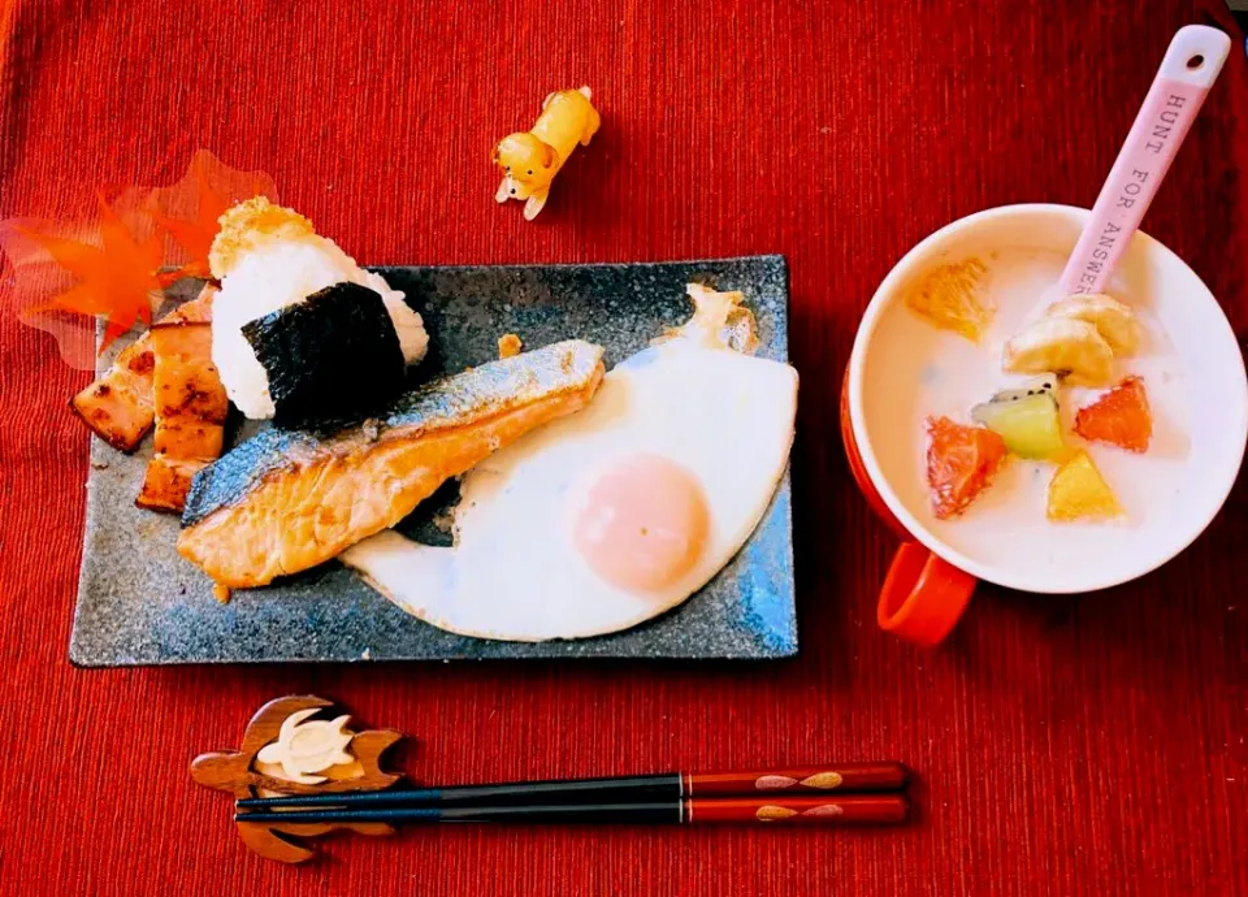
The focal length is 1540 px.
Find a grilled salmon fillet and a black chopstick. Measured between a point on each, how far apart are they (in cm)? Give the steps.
Grilled salmon fillet: pixel (369, 466), depth ≈ 50.8 cm
Black chopstick: pixel (629, 810), depth ≈ 50.4 cm
Offset in the image plane ≈ 14.2 cm
Depth offset = 50.8 - 50.4 = 0.4 cm
Straight-line distance = sqrt(offset in the image plane^2 + depth offset^2) = sqrt(14.2^2 + 0.4^2) = 14.2 cm
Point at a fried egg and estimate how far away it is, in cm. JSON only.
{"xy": [611, 497], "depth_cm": 51.1}
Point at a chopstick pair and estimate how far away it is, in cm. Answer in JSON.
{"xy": [619, 798], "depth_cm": 50.5}
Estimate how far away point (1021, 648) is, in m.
0.52
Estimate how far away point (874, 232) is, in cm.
54.9
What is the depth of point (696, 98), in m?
0.56
